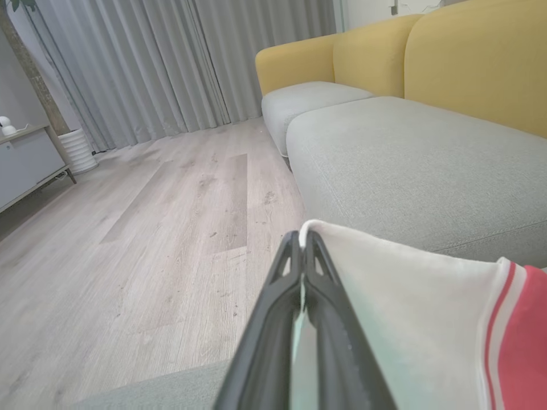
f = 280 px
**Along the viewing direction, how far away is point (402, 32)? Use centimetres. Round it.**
127 centimetres

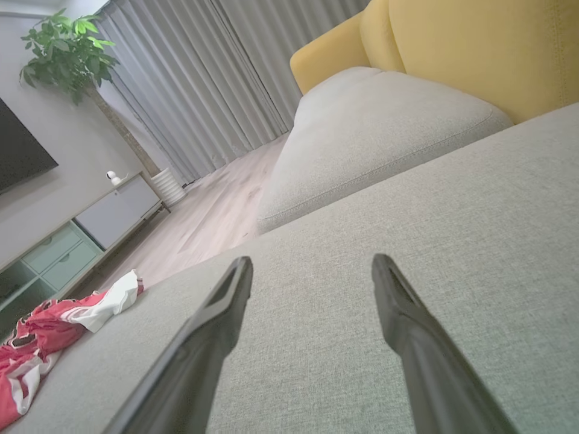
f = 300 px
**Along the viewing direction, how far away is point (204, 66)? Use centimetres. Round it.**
354 centimetres

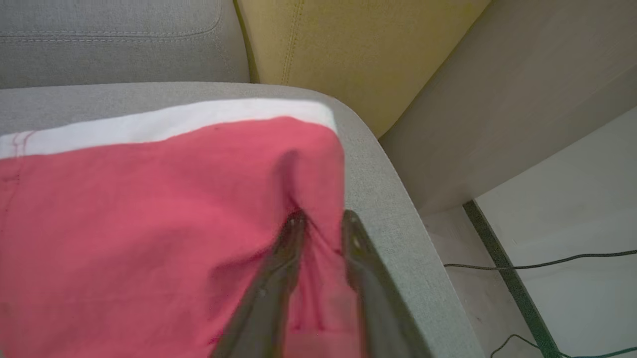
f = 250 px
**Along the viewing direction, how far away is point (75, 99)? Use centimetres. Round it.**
20 centimetres

